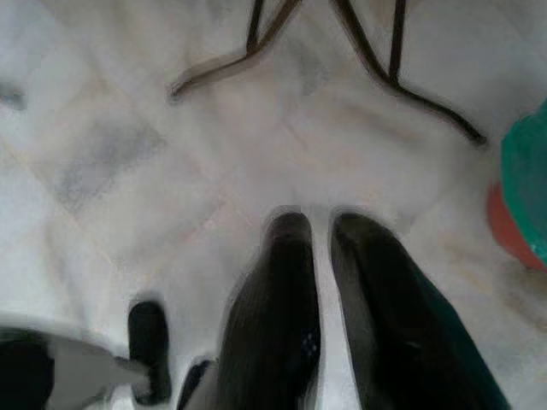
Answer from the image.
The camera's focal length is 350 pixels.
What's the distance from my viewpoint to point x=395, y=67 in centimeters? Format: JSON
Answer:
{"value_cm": 59}
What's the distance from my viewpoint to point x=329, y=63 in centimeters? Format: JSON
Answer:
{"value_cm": 73}
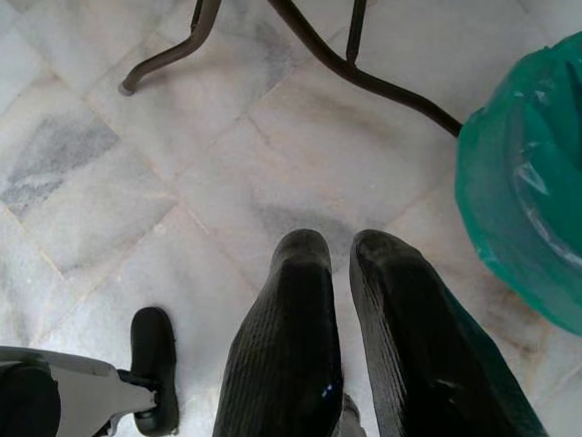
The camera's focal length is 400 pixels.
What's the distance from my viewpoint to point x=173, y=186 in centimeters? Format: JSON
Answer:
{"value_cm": 71}
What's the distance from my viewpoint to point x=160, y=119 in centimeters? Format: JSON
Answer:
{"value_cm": 75}
